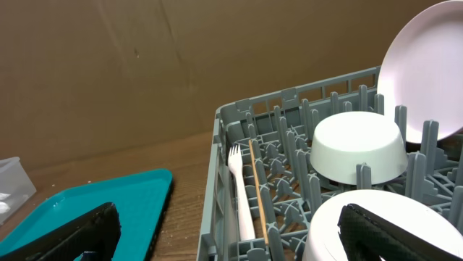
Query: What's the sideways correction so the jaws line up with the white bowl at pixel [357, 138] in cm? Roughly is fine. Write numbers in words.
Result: fifteen centimetres right
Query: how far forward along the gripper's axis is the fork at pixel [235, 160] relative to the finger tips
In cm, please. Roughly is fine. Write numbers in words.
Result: twenty-four centimetres
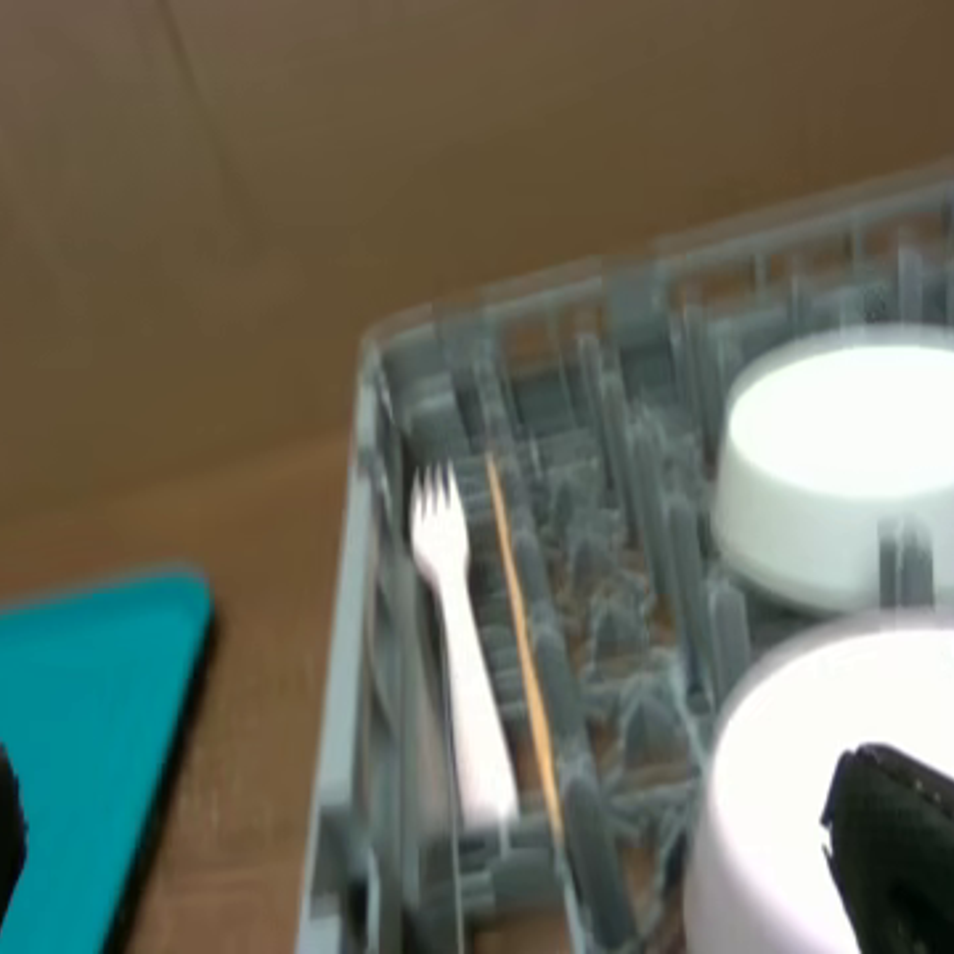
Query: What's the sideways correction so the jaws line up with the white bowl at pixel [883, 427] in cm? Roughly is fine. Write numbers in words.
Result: fifteen centimetres right
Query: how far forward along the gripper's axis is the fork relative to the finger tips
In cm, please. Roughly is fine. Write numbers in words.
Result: twenty-six centimetres
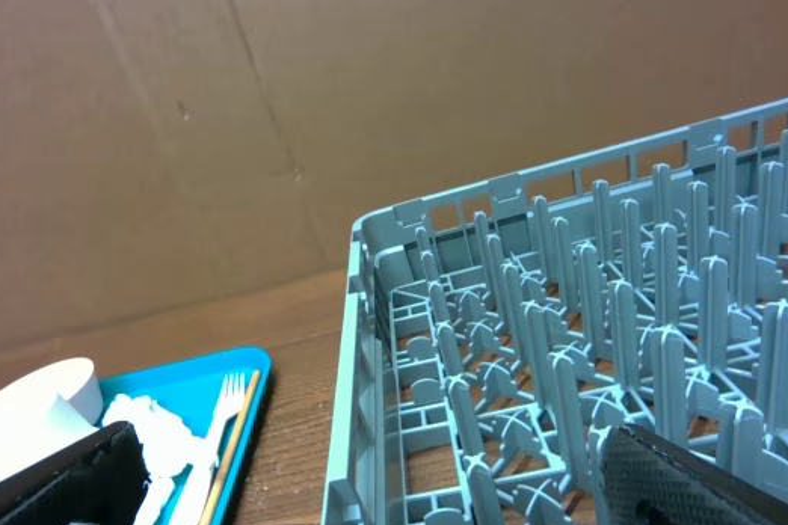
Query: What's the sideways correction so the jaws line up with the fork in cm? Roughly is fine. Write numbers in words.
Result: thirteen centimetres left
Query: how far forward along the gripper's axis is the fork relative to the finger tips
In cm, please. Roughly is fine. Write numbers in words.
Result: seventeen centimetres
